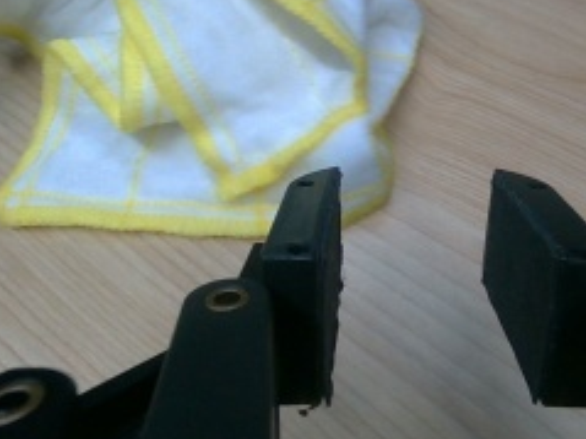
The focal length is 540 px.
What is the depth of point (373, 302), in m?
0.163
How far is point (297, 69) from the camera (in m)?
0.188
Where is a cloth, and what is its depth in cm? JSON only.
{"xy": [212, 55], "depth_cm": 18.0}
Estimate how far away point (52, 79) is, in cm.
20.1
